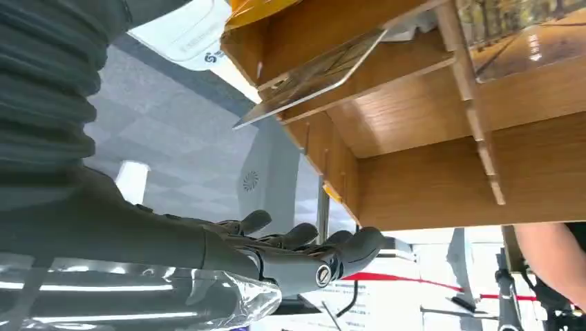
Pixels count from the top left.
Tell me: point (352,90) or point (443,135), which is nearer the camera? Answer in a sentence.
Point (352,90) sits closer.

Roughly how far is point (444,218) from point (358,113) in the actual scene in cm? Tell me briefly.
Roughly 9.1 cm in a straight line.

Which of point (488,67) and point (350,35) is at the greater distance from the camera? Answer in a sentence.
Point (488,67) is farther.

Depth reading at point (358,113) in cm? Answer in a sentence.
That's 21.5 cm.

